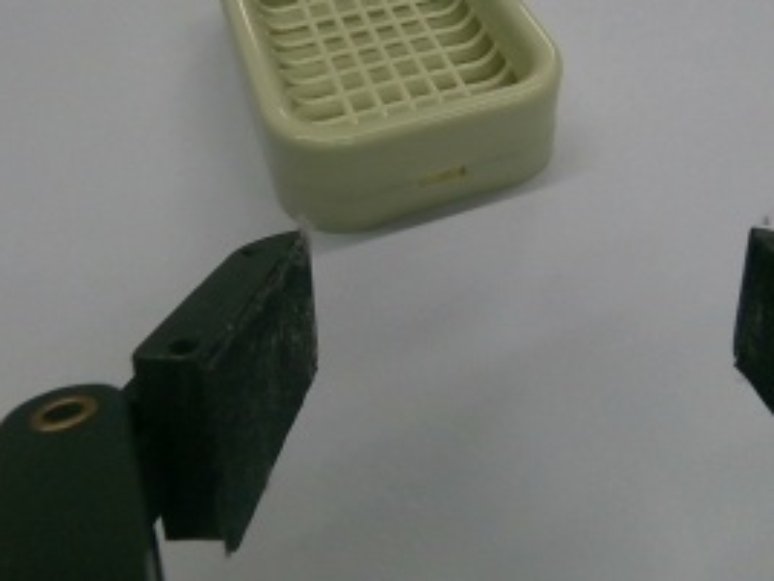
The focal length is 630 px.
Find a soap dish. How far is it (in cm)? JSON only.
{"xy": [399, 56], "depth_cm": 20.5}
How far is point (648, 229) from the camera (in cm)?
18.0
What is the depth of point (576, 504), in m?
0.135
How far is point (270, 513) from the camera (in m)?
0.131
